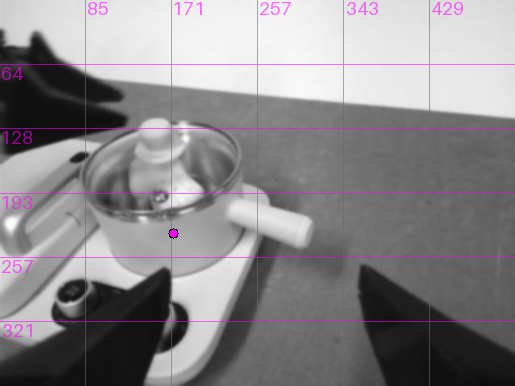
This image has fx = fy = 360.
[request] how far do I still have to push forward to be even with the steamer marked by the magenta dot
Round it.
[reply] 19cm
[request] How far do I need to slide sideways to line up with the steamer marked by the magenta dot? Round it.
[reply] 8cm left
